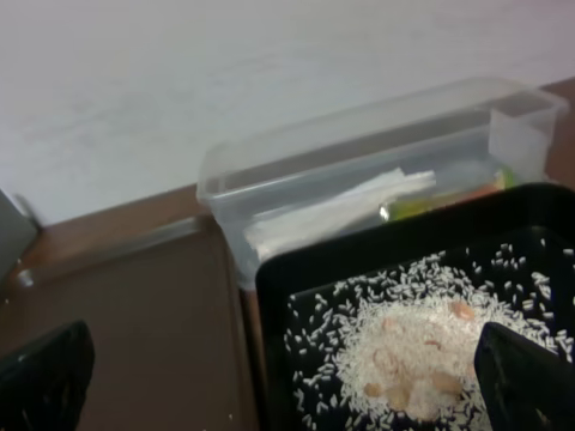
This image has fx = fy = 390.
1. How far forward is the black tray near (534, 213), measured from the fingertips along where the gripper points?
Estimated 24.0 centimetres.
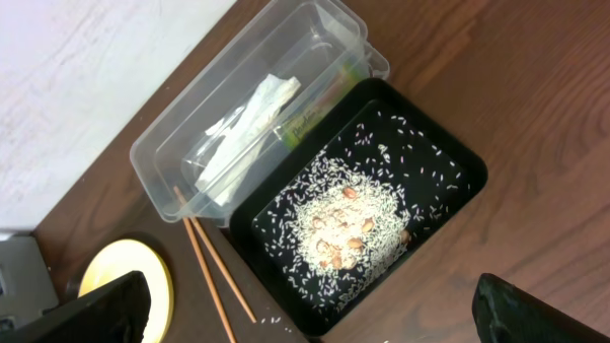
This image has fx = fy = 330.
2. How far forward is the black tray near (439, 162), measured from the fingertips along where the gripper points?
Estimated 28.8 centimetres.
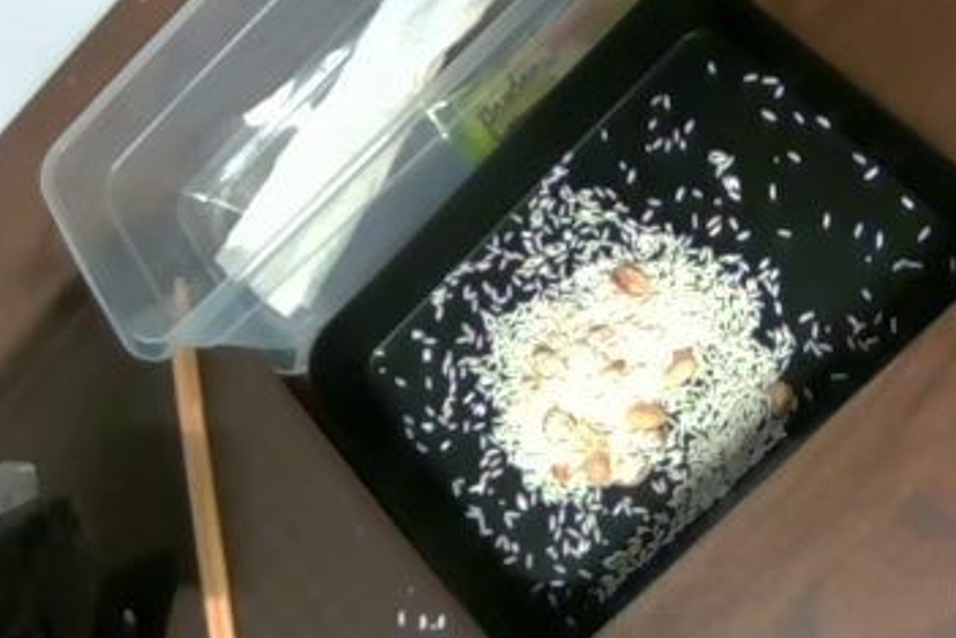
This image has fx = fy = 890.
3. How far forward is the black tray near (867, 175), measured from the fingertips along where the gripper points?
Estimated 29.5 centimetres.
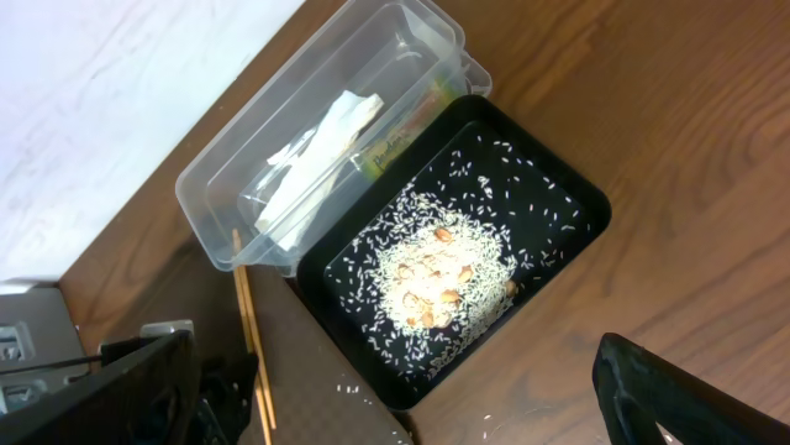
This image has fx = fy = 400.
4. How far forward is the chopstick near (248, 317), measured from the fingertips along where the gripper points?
Estimated 31.5 centimetres.
